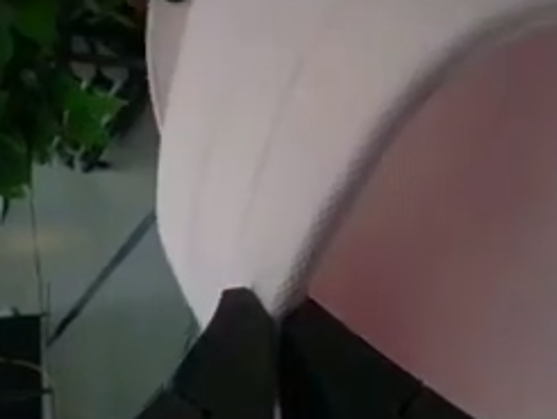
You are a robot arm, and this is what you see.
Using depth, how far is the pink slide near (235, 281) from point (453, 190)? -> Approximately 6.2 cm.
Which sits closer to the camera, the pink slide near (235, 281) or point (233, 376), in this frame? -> Point (233, 376).
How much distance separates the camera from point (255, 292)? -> Approximately 10.5 cm.
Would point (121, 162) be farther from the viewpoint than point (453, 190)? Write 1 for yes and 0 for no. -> 1
